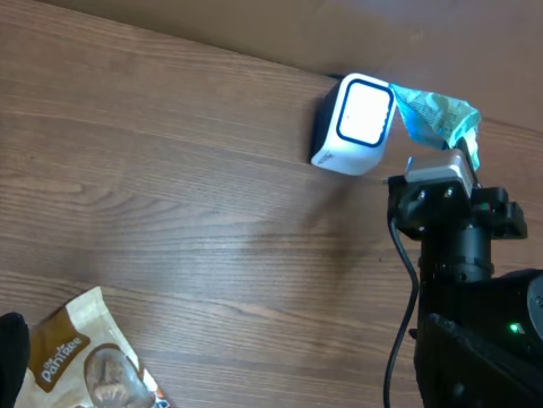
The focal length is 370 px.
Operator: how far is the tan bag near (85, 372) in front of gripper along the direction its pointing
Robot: 21.0 cm
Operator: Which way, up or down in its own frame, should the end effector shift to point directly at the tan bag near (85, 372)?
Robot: Down
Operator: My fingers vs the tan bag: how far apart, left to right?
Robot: Left by 14.7 cm
